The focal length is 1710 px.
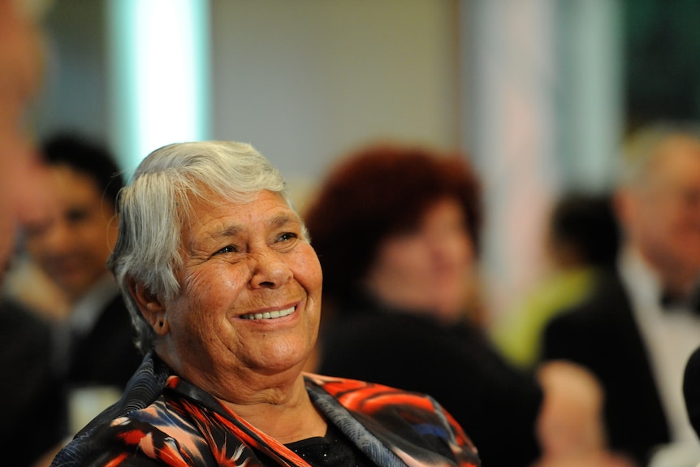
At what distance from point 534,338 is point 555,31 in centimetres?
409

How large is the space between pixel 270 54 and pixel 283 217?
8.34 m

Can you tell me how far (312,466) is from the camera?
3119 millimetres

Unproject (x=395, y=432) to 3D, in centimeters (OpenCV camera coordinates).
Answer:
(9, 41, 355)

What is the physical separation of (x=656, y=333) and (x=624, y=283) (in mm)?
356

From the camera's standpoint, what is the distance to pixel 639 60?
481 inches

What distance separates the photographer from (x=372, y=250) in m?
5.69

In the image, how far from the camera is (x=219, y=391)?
3.19m

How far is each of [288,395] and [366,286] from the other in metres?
2.39

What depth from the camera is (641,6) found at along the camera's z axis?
39.9 feet

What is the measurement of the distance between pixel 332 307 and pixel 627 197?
226 cm

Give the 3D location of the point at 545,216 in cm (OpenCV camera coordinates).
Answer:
(136, -12, 1195)

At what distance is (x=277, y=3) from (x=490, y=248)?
232 centimetres

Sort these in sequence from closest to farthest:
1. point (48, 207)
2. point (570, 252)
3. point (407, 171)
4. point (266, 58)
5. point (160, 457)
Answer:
point (160, 457)
point (407, 171)
point (48, 207)
point (570, 252)
point (266, 58)

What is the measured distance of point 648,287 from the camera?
23.5 feet

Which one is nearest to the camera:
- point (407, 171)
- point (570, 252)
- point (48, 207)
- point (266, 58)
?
point (407, 171)

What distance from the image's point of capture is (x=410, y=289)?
224 inches

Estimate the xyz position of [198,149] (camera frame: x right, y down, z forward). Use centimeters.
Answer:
(-29, -16, 331)

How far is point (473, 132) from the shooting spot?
12.1m

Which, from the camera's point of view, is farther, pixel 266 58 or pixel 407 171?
pixel 266 58

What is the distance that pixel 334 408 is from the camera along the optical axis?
352cm

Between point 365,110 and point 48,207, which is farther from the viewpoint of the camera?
point 365,110

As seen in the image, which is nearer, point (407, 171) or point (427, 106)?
point (407, 171)
